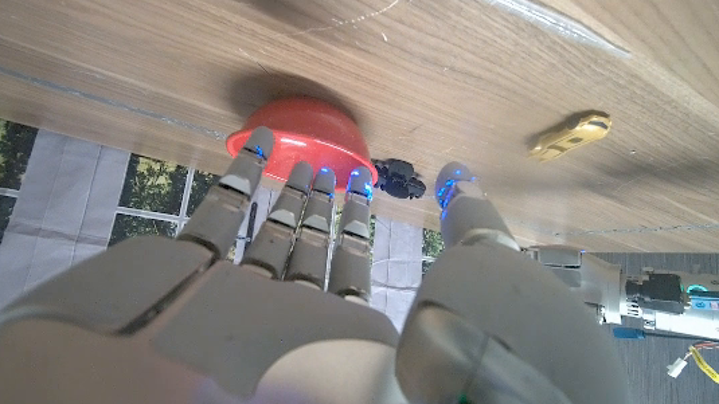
In this image, which is closer: the spot at pixel (414, 73) or the spot at pixel (676, 299)?
the spot at pixel (414, 73)
Tell me how far it is between the spot at pixel (696, 227) and the bowl located at (294, 124). In inches, please. Say it as you would aloud.
twenty-five inches
The spot at pixel (641, 234): less than 14 inches from camera?
no
